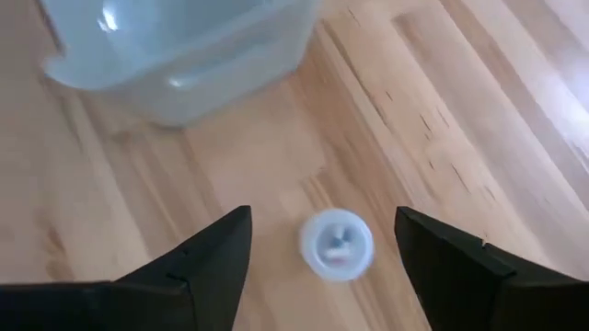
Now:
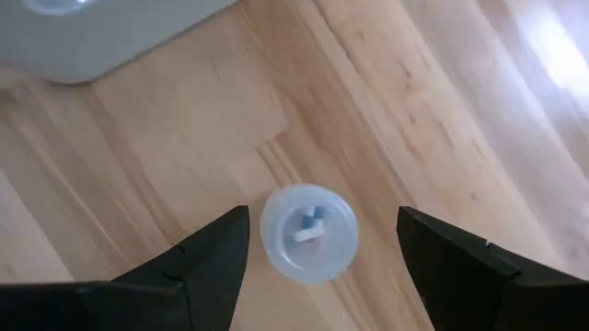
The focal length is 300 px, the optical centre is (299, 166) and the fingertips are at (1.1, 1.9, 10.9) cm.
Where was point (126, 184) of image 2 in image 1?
[200, 202]
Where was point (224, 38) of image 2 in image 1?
[281, 96]
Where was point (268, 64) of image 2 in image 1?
[313, 117]
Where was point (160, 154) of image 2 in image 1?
[227, 182]
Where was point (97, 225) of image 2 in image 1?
[175, 232]
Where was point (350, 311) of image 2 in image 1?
[366, 315]
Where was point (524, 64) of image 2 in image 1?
[532, 120]
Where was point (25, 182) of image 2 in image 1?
[130, 195]
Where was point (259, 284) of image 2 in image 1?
[296, 289]
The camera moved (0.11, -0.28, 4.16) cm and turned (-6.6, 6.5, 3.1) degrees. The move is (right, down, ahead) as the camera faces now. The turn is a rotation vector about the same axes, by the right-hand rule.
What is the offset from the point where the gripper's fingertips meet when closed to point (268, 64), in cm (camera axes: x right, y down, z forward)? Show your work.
Match in image 1: (313, 117)
Lens distortion: small
Without the rotation = (313, 117) rotated by (6.6, -6.5, -3.1) degrees = (275, 81)
Parallax in y = 81 − 64 = 17 px
Pixels from centre = 81 − 166 = -85 px
Depth = (focal length × move down − pixels from centre × move ahead) ÷ parallax = (300 × (-0.28) − (-85) × 4.16) ÷ 17 = (-84 − (-353.6)) ÷ 17 = 269.6 ÷ 17 = 15.9 cm
Right of the camera = (x − centre x) × depth ÷ focal length = (268 − 299) × 15.9 ÷ 300 = -1.6 cm
Down from the camera = (y − centre y) × depth ÷ focal length = (64 − 166) × 15.9 ÷ 300 = -5.4 cm
From the fingertips = (right, down, depth) − fingertips = (-1.6, -5.4, 15.9) − (1.1, 1.9, 10.9) = (-2.7, -7.3, 5.0) cm
Between the fingers? no
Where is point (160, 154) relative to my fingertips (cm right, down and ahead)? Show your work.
Match in image 1: (227, 182)
Lens distortion: small
Without the rotation = (227, 182) rotated by (6.6, -6.5, -3.1) degrees = (190, 152)
Parallax in x = 190 − 160 = 30 px
Pixels from centre = 190 − 299 = -109 px
Depth = (focal length × move right − pixels from centre × move ahead) ÷ parallax = (300 × 0.11 − (-109) × 4.16) ÷ 30 = (33 − (-453.44)) ÷ 30 = 486.44 ÷ 30 = 16.2 cm
Right of the camera = (x − centre x) × depth ÷ focal length = (160 − 299) × 16.2 ÷ 300 = -7.5 cm
Down from the camera = (y − centre y) × depth ÷ focal length = (154 − 166) × 16.2 ÷ 300 = -0.6 cm
From the fingertips = (right, down, depth) − fingertips = (-7.5, -0.6, 16.2) − (1.1, 1.9, 10.9) = (-8.6, -2.5, 5.3) cm
Between the fingers? no
